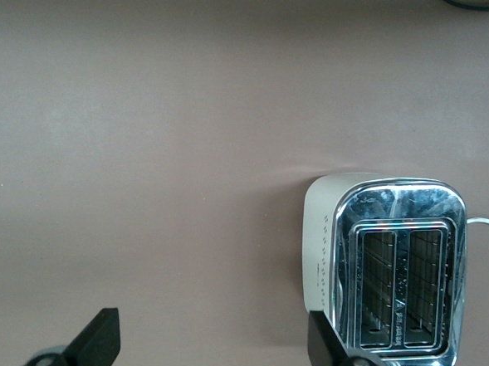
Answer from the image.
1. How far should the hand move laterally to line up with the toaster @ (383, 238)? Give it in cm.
right: 18.1 centimetres
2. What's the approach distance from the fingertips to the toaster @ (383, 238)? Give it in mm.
204 millimetres
